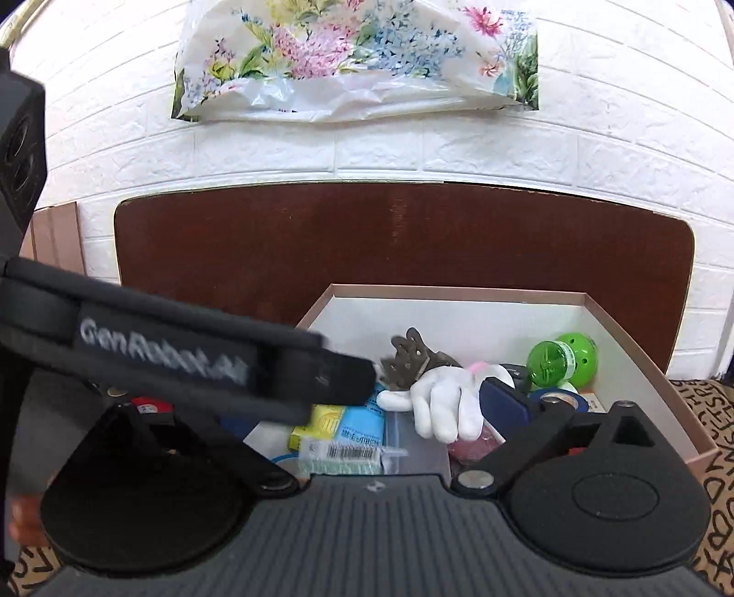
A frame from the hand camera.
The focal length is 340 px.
How far is pixel <642, 211> from me, looking through this camera? [inches] Answer: 12.3 inches
Depth to pixel <321, 258>, please. [inches] Answer: 15.4 inches
Estimate the camera's range to pixel <349, 419>. [inches] Answer: 10.1 inches
Ranking pixel <175, 140> and pixel <468, 376> by distance from the camera, which comes out farther? Answer: Pixel <175, 140>
